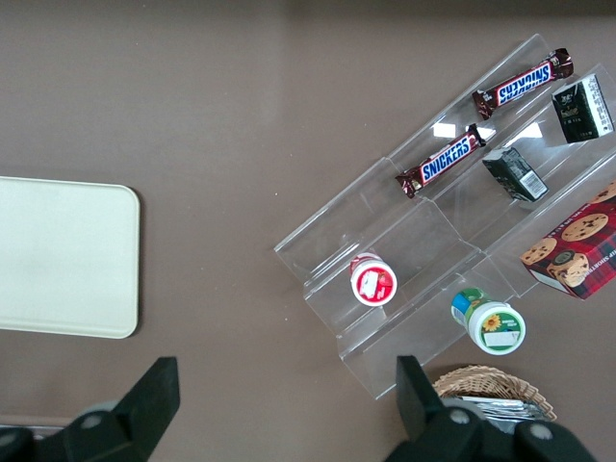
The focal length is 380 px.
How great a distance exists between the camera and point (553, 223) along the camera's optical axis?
472 millimetres

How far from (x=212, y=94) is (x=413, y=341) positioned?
1.522 ft

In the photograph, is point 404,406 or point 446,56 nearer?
point 404,406

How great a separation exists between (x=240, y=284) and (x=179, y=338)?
13.8 centimetres

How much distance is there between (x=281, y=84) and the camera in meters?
0.58

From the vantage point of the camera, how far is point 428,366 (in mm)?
641

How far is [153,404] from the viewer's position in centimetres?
12.0

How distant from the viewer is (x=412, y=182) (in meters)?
0.53

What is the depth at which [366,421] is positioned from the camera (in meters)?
0.64

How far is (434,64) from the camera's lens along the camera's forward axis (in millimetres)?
568

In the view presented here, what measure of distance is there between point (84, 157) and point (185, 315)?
296 mm

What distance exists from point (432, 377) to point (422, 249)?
22.7 cm

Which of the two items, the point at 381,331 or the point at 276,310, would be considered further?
the point at 276,310

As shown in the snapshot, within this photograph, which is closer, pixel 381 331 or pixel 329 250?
pixel 381 331

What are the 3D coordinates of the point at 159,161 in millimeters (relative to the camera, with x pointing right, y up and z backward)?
(-242, 105, -599)

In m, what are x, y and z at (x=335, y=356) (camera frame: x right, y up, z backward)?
(0.035, -0.209, -0.622)

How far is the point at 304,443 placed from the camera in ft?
2.12
